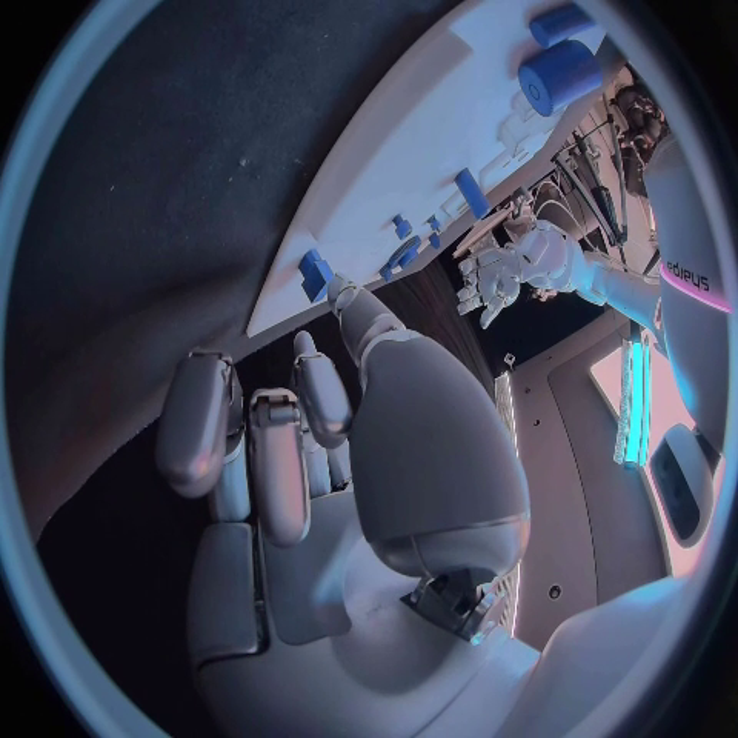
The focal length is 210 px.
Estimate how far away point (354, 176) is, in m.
0.079
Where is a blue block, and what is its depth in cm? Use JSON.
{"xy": [315, 272], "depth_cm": 12.7}
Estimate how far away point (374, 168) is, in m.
0.078
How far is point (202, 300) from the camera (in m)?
0.095
